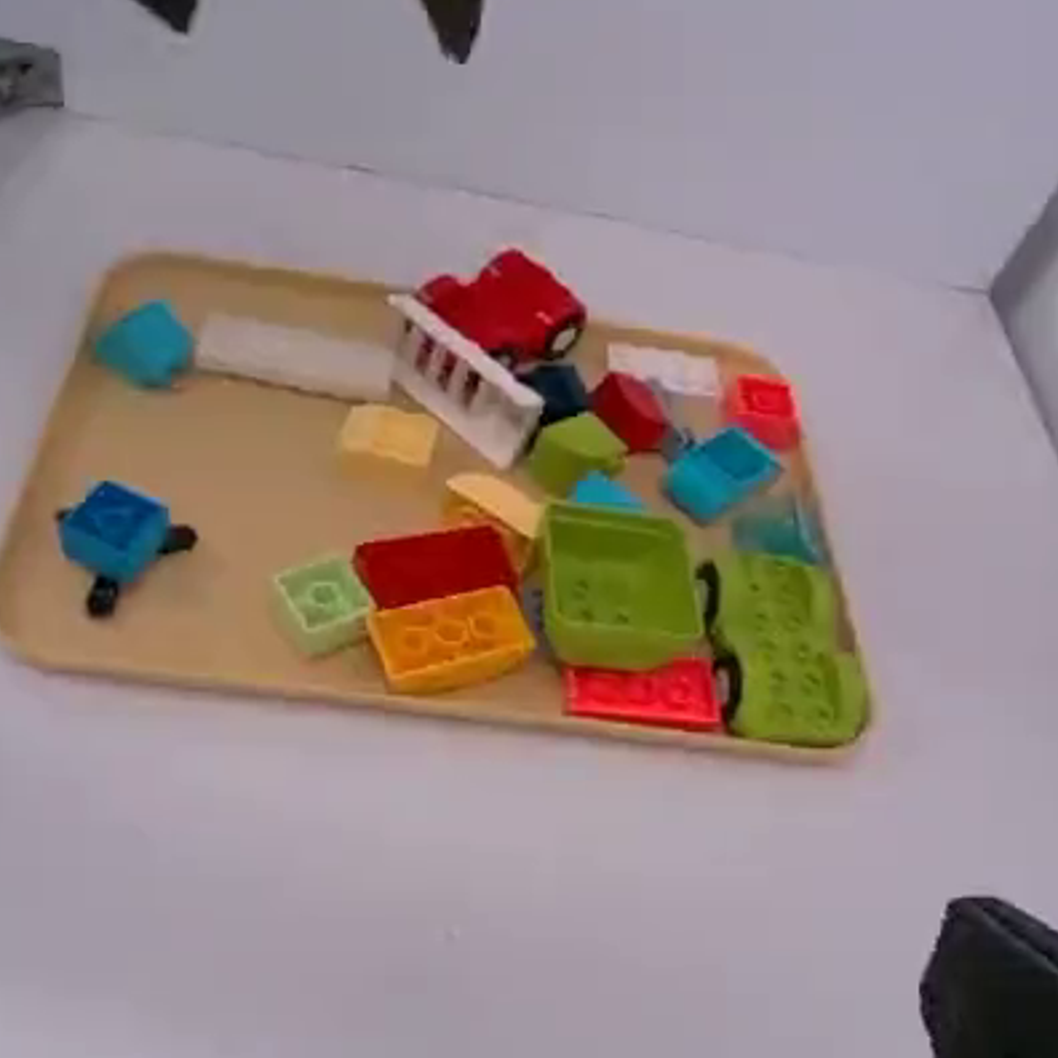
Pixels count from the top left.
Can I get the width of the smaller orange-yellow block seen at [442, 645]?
1.4 inches
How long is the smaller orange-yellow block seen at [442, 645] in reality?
My estimate is 2.5 inches.
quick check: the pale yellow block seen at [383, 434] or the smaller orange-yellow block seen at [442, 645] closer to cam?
The smaller orange-yellow block, by the look of it.
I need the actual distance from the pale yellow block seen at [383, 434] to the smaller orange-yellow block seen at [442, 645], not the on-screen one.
Around 4.8 inches.
